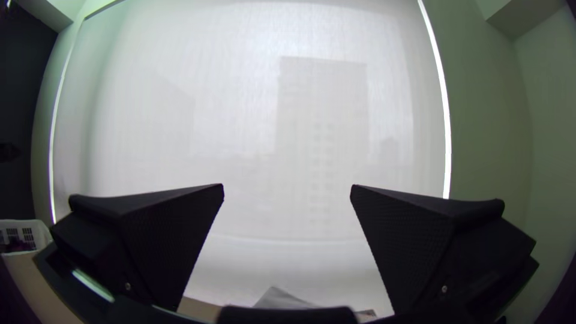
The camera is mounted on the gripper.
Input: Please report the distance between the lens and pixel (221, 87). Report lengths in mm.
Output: 585 millimetres
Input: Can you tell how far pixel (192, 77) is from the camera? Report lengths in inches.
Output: 23.2 inches
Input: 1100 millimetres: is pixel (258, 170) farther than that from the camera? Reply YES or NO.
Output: NO
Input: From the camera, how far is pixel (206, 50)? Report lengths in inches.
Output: 23.7 inches
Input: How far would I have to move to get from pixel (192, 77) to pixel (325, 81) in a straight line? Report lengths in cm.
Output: 41.6 centimetres
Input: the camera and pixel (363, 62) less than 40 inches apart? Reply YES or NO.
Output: YES
